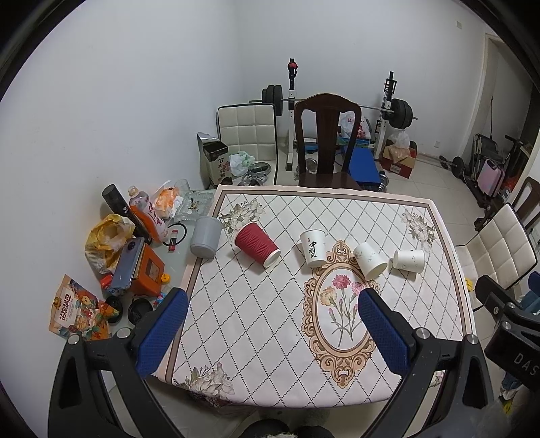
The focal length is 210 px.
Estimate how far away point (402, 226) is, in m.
0.626
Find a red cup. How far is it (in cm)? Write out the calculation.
Location: (257, 245)
Opposite edges: (247, 255), (268, 236)
Span in pixels = sqrt((268 - 247)^2 + (255 - 236)^2) = 28 px
True span: about 7.5 cm
Distance from the camera = focal length * true span / span in pixels = 210 * 7.5 / 28 = 56.2 cm
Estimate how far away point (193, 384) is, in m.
0.366
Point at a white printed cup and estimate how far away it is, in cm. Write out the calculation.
Location: (313, 248)
Opposite edges: (311, 229), (317, 267)
Span in pixels = sqrt((317 - 311)^2 + (267 - 229)^2) = 38 px
True span: about 10.3 cm
Distance from the camera = focal length * true span / span in pixels = 210 * 10.3 / 38 = 56.9 cm
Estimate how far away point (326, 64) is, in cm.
157.5
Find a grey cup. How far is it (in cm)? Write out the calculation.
Location: (205, 237)
Opposite edges: (201, 258), (210, 216)
Span in pixels = sqrt((210 - 201)^2 + (258 - 216)^2) = 43 px
True span: about 12.4 cm
Distance from the camera = focal length * true span / span in pixels = 210 * 12.4 / 43 = 60.6 cm
